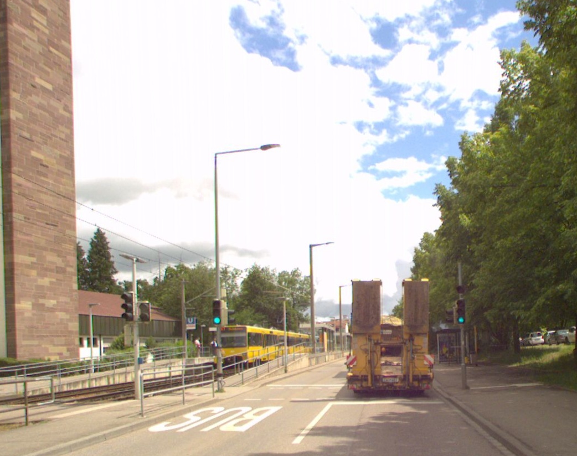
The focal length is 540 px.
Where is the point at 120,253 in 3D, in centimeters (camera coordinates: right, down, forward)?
(-445, 80, 1588)

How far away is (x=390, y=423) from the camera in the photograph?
973cm

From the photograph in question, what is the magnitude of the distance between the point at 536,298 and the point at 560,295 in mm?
751

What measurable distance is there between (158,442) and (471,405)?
22.7ft

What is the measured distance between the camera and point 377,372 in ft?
48.5

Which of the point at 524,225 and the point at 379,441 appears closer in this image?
the point at 379,441

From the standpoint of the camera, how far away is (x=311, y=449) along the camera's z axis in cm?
746

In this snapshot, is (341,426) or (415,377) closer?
(341,426)

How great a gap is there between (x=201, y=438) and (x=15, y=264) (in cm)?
3191

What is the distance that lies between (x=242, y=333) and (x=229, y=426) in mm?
34704

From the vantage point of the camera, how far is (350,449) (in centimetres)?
745

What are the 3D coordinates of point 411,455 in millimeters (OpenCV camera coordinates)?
(1657, 3013, 6740)

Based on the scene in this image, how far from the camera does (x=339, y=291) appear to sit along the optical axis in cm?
7148

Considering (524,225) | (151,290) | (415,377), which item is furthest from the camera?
(151,290)

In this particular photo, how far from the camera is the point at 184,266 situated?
71.4m

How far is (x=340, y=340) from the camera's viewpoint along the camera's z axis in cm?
7004

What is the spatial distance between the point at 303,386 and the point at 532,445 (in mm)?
13604

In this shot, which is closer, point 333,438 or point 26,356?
point 333,438

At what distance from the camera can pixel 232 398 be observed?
1597 centimetres

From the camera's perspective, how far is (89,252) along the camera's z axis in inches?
2875

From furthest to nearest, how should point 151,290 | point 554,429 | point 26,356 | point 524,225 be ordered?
point 151,290, point 26,356, point 524,225, point 554,429

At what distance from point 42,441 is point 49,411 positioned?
6144mm

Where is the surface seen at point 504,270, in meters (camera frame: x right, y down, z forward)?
(7.87, 1.39, 18.68)
